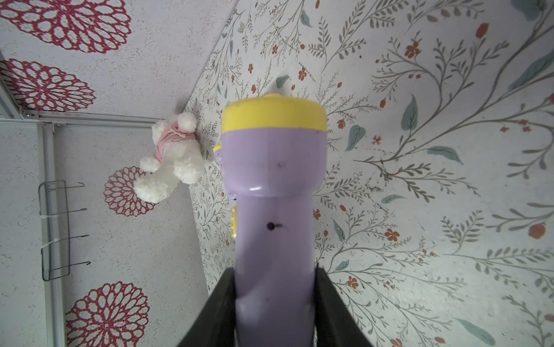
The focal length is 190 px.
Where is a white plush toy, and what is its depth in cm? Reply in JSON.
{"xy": [176, 163], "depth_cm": 48.4}
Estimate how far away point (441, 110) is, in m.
0.181
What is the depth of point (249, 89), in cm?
40.2
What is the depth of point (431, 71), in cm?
18.4
